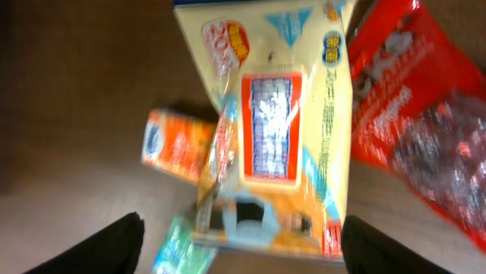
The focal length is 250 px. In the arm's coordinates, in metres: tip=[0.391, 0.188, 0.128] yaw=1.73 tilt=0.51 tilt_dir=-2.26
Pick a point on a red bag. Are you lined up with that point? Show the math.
Red bag: pixel (419, 84)
Where the gripper would land: (288, 174)
Gap right in the image ≈ 0.082 m
Gap up in the image ≈ 0.065 m
Image right, in the arm's axes = (cos(yaw), sin(yaw)) = (cos(1.73), sin(1.73)) = (-0.159, 0.987)
Image up, in the arm's axes = (-sin(yaw), cos(yaw)) = (-0.987, -0.159)
Move = gap right * image right + gap up * image up = 0.082 * (-0.159, 0.987) + 0.065 * (-0.987, -0.159) = (-0.077, 0.071) m
Goal = tip + move = (0.391, 0.188) + (-0.077, 0.071) = (0.314, 0.259) m
Distance to move = sqrt((-0.077)^2 + 0.071^2) = 0.105 m
Lined up (within 0.02 m)? 0.105 >= 0.02, so no
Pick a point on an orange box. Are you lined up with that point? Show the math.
Orange box: pixel (178, 138)
Where the gripper would land: (288, 174)
Gap right in the image ≈ -0.104 m
Gap up in the image ≈ 0.026 m
Image right, in the arm's axes = (cos(yaw), sin(yaw)) = (cos(1.73), sin(1.73)) = (-0.159, 0.987)
Image up, in the arm's axes = (-sin(yaw), cos(yaw)) = (-0.987, -0.159)
Move = gap right * image right + gap up * image up = -0.104 * (-0.159, 0.987) + 0.026 * (-0.987, -0.159) = (-0.009, -0.107) m
Goal = tip + move = (0.391, 0.188) + (-0.009, -0.107) = (0.382, 0.081) m
Distance to move = sqrt((-0.009)^2 + (-0.107)^2) = 0.107 m
Lined up (within 0.02 m)? 0.107 >= 0.02, so no
